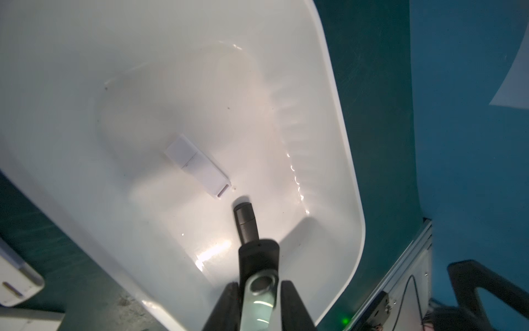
<question>Based on the wrist camera, what up or down move of the end effector aligns it with the usb flash drive at (257,255)? Measure in mm.</question>
<answer>I'd say 20 mm up.</answer>
<question>Estimate how far the usb flash drive at (257,255) sits to the left or right of the gripper tips. Measure in mm.</question>
<answer>It's 2 mm to the left.</answer>
